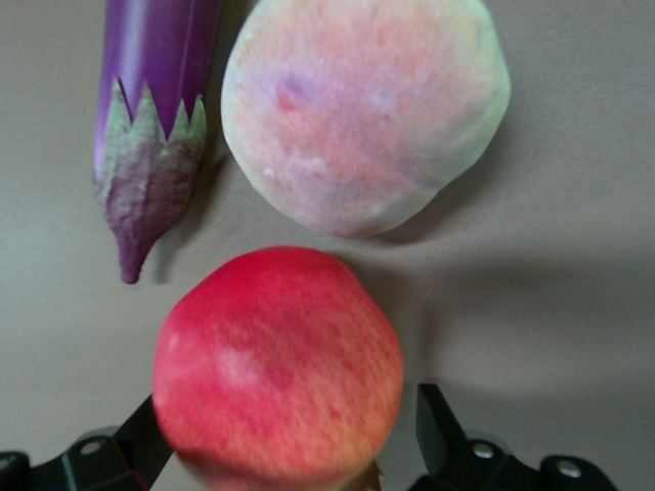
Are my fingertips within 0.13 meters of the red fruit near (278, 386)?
yes

